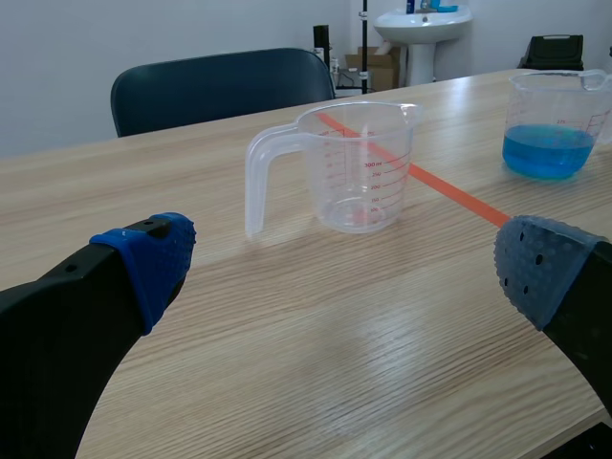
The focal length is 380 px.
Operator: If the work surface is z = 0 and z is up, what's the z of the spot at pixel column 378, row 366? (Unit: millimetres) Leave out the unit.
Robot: 0
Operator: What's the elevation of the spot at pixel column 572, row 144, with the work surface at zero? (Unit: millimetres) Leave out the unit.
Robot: 40
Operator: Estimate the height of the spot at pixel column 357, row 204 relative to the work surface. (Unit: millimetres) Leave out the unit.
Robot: 30
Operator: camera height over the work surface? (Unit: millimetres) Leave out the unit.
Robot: 172
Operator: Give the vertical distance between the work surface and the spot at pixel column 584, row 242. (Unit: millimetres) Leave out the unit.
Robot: 128
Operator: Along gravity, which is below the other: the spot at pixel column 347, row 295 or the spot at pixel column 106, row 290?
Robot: spot at pixel column 347, row 295
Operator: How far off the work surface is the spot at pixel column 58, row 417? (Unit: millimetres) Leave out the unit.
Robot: 111
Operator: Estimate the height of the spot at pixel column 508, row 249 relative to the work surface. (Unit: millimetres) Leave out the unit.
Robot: 113
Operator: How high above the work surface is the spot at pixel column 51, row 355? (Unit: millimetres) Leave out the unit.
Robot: 122
